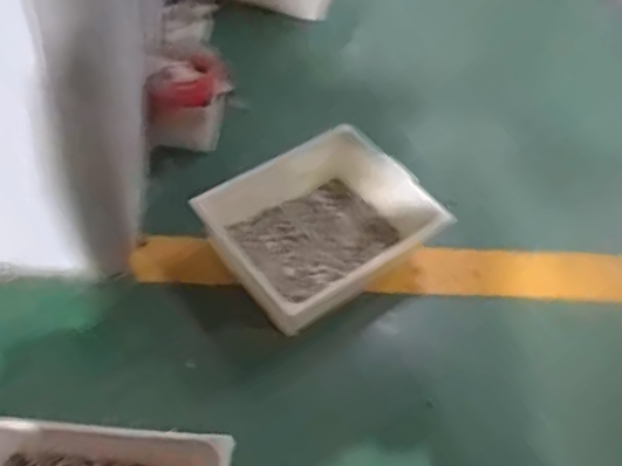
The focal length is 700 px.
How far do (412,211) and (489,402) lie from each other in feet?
1.198

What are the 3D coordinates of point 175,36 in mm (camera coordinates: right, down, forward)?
(-317, -456, 1596)

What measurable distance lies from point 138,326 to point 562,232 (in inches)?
39.20

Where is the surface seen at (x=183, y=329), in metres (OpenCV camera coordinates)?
(-0.215, 0.162, 1.151)

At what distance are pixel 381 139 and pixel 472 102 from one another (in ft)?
0.674

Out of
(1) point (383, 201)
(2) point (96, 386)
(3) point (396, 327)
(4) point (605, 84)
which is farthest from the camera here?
(4) point (605, 84)

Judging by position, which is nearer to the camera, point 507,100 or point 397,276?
point 397,276

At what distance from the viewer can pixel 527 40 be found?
1.458 meters

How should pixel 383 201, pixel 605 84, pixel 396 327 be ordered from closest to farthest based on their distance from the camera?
pixel 396 327
pixel 383 201
pixel 605 84

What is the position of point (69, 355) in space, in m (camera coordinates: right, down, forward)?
(-0.394, 0.200, 1.101)

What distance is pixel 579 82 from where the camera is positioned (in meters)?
1.496

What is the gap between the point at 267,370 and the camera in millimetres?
1121

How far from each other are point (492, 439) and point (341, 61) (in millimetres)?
847

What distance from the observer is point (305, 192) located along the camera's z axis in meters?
1.330

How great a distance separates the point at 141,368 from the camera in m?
1.100

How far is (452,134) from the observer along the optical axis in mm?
1557

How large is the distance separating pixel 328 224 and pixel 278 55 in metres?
0.471

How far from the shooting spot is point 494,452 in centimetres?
111.5

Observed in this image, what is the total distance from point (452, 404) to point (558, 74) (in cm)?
74.8

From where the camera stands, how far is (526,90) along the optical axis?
151.0 cm

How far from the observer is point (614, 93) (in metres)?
1.505

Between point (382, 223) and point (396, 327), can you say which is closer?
point (396, 327)

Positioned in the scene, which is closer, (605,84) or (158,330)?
(158,330)
